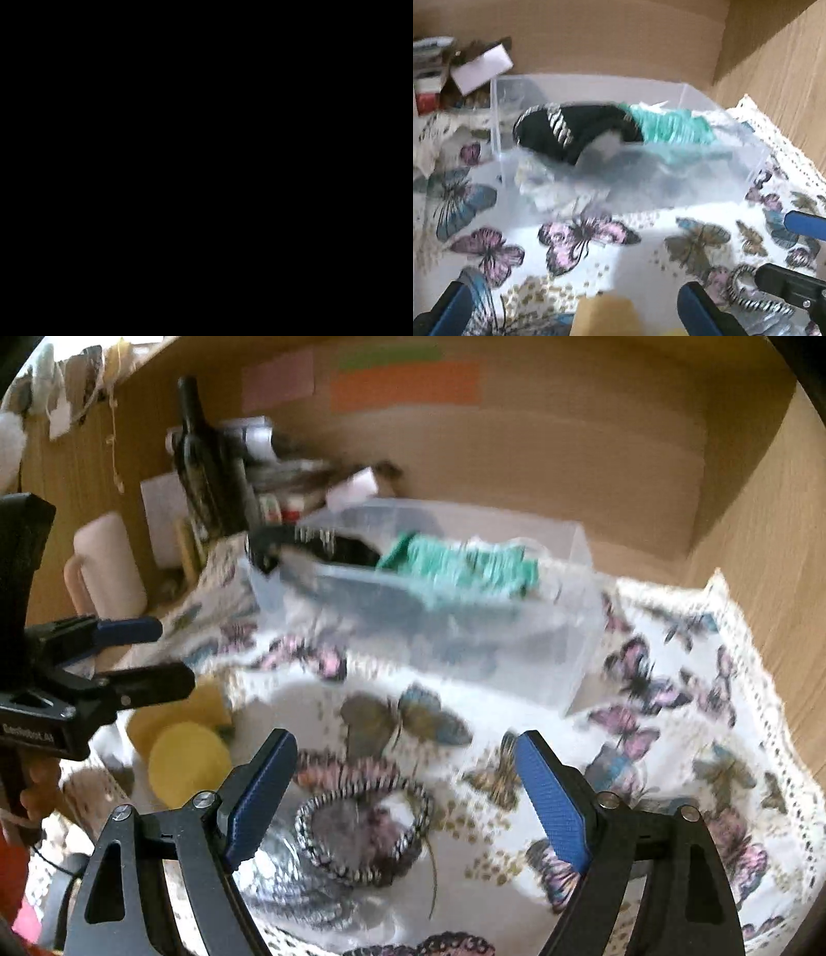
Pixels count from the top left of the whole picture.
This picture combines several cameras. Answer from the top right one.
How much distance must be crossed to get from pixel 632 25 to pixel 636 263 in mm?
389

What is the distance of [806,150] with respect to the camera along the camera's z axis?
1.295 feet

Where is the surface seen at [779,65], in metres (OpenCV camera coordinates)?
(0.299, -0.197, 0.415)

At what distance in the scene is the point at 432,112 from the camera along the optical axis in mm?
246

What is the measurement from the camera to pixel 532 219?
0.663 feet

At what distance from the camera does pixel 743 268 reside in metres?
0.21

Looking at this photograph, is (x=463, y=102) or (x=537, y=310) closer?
(x=537, y=310)

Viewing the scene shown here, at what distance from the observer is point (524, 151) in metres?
0.16

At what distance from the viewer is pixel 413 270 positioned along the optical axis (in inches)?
5.21

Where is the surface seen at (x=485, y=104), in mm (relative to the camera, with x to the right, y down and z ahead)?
(-154, -81, 291)

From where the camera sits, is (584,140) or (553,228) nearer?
(584,140)

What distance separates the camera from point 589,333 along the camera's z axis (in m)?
0.11

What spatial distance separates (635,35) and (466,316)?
0.47m

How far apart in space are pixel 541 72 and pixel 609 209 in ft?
0.90

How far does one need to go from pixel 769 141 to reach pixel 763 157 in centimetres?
24.1

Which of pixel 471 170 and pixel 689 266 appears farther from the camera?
pixel 471 170

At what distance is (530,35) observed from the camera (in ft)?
1.17
